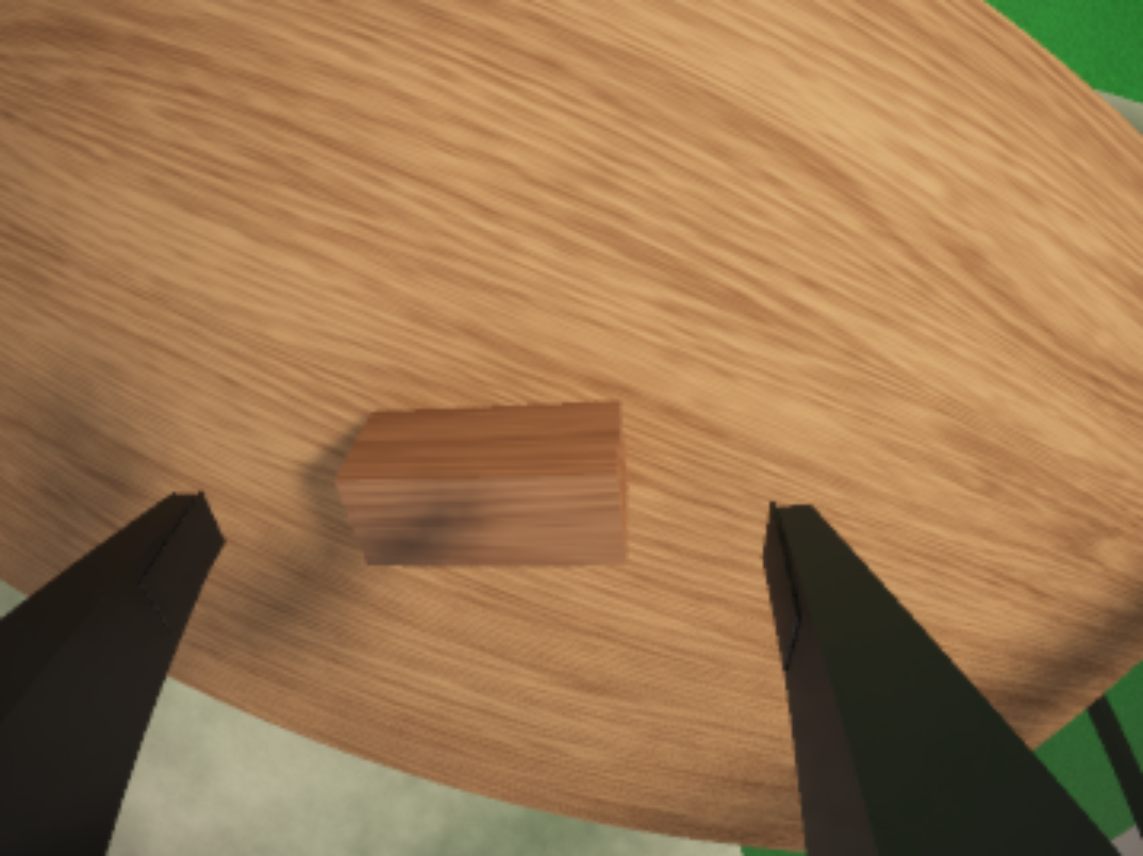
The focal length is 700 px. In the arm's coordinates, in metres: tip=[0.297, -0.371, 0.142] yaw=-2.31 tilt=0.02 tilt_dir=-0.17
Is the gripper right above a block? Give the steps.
Block: at (490, 487)
Going straight down, the gripper lands at: (548, 263)
Offset right in the image ≈ -0.018 m
Offset up in the image ≈ -0.057 m
Image right, in the arm's axes = (cos(yaw), sin(yaw)) = (cos(-2.31), sin(-2.31)) = (-0.674, -0.739)
Image up, in the arm's axes = (-sin(yaw), cos(yaw)) = (0.739, -0.674)
Move = offset right × image right + offset up × image up = -0.018 × (-0.674, -0.739) + (-0.057) × (0.739, -0.674) = (-0.030, 0.052) m
Goal = tip + move = (0.297, -0.371) + (-0.030, 0.052) = (0.267, -0.319) m
Distance to move = √((-0.030)² + 0.052²) = 0.060 m
Lined up (within 0.02 m)? 0.060 ≥ 0.02, so no
